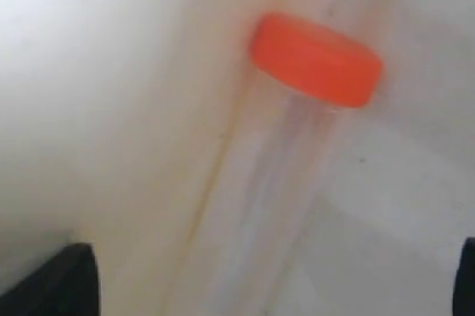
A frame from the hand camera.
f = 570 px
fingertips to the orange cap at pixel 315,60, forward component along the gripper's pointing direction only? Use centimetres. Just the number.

3.4

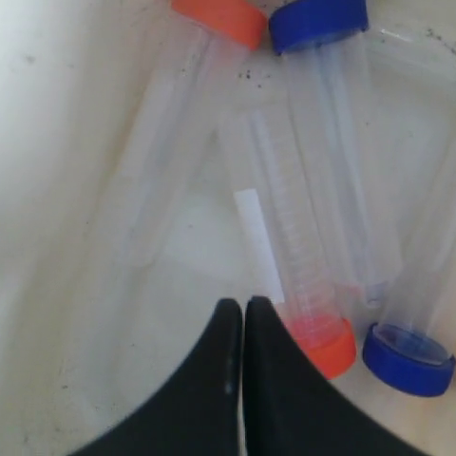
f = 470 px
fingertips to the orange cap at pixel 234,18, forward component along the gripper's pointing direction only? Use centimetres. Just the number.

6.9

